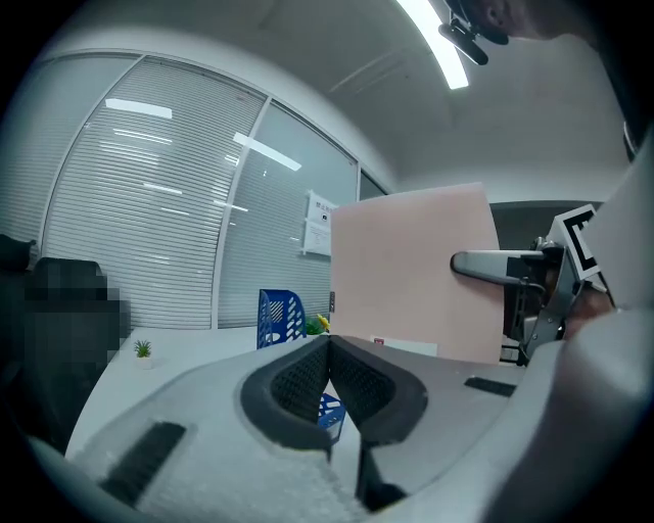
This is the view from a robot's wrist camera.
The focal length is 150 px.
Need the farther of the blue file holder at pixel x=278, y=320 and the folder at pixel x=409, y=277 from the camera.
blue file holder
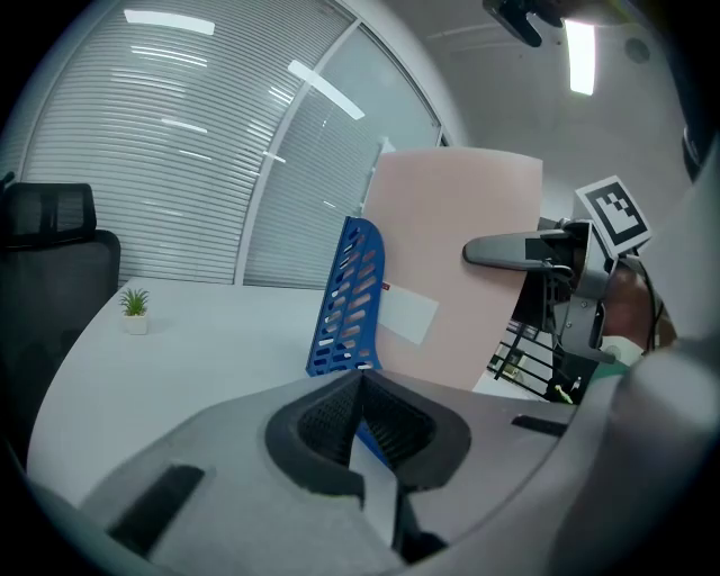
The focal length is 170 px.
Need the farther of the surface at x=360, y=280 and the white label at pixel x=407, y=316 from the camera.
surface at x=360, y=280
